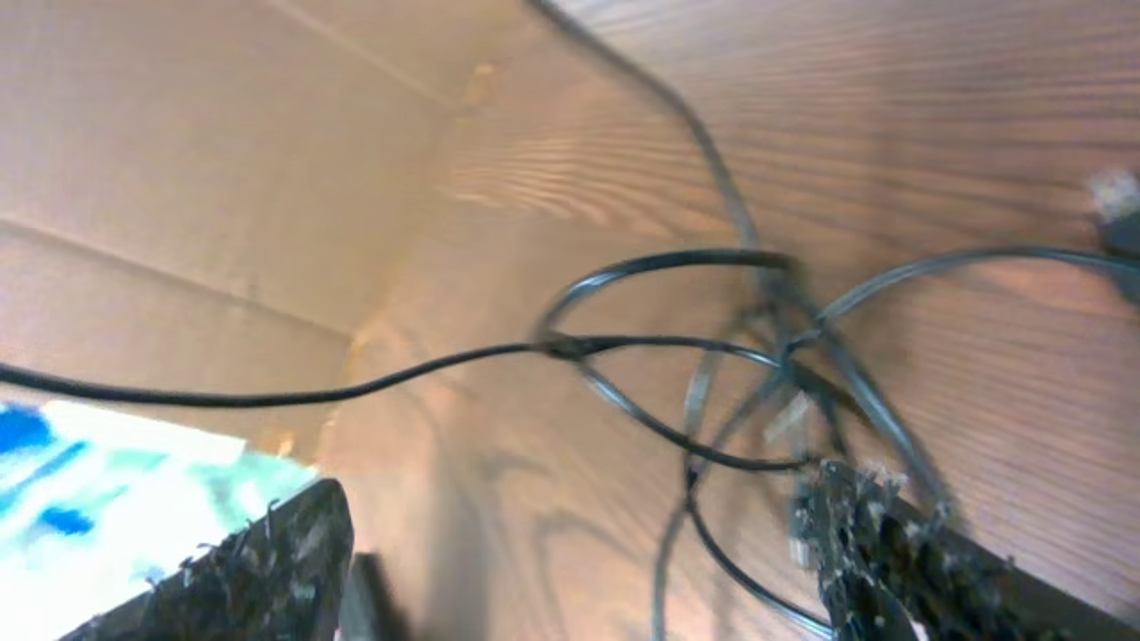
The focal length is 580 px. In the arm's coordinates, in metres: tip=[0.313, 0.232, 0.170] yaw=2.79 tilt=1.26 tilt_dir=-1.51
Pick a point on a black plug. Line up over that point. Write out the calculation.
Black plug: at (1114, 186)
Spot straight below the gripper: (993, 634)
Offset right in the image ≈ 0.092 m
Offset up in the image ≈ 0.127 m
Image right, in the arm's axes = (cos(yaw), sin(yaw)) = (cos(2.79), sin(2.79)) = (-0.939, 0.344)
Image up, in the arm's axes = (-sin(yaw), cos(yaw)) = (-0.344, -0.939)
Move = offset right * image right + offset up * image up = 0.092 * (-0.939, 0.344) + 0.127 * (-0.344, -0.939) = (-0.130, -0.088) m
New position = tip + move = (0.313, 0.232) + (-0.130, -0.088) = (0.183, 0.144) m
Length of the move = sqrt((-0.130)^2 + (-0.088)^2) = 0.157 m
Lined up already (within 0.02 m)? 0.157 >= 0.02, so no
